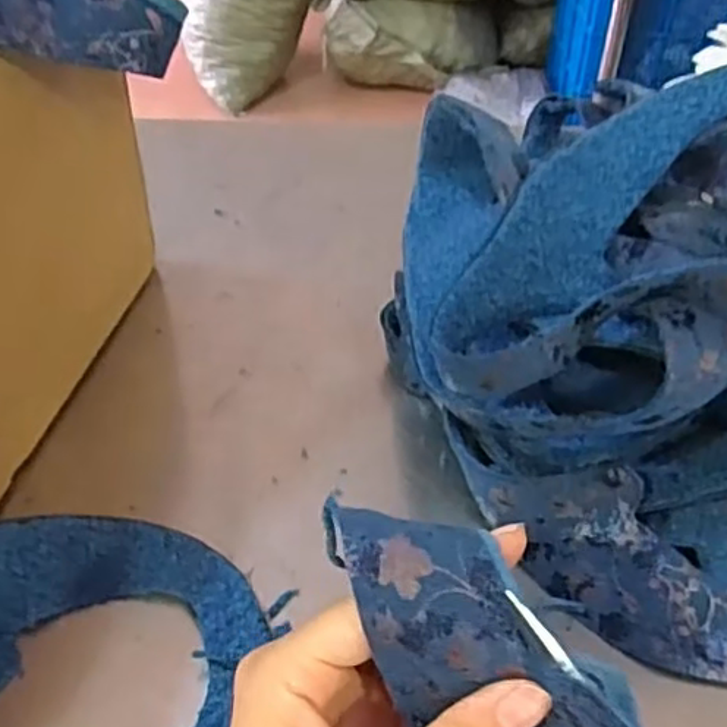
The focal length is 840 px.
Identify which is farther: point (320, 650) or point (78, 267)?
point (78, 267)

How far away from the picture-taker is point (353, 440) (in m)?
0.494

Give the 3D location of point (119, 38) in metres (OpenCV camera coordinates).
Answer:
(-0.120, -0.156, 0.420)

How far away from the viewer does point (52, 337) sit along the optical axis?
0.480 meters

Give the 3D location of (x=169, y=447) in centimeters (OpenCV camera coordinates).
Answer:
(-11.5, 5.1, 48.6)

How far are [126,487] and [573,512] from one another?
9.45 inches

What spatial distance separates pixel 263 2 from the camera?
2.754 meters

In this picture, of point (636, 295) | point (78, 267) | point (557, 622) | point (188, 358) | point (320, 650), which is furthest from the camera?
point (188, 358)

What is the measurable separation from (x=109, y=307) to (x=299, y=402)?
0.148 m

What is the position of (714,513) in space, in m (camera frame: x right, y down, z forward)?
(0.169, 0.074, 0.414)

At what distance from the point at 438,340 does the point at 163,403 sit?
20.0cm

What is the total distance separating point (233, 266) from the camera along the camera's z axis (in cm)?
62.8

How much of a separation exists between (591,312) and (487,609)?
17.8cm

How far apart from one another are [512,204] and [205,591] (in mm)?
241

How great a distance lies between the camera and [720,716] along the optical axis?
36.7 centimetres

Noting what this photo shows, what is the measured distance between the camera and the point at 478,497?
0.437 meters

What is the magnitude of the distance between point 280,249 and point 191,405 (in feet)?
0.595

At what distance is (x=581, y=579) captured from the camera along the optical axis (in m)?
0.400

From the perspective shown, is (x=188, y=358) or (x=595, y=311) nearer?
(x=595, y=311)

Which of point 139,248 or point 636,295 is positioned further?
point 139,248

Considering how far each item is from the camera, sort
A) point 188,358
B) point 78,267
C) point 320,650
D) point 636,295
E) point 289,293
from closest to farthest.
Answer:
point 320,650 < point 636,295 < point 78,267 < point 188,358 < point 289,293

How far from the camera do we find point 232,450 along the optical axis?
0.482 metres

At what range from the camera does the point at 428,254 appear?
49.7 cm
